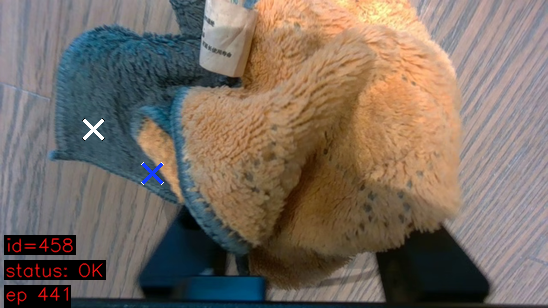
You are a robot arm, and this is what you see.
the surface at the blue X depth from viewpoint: 0.10m.
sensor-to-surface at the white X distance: 0.09m.
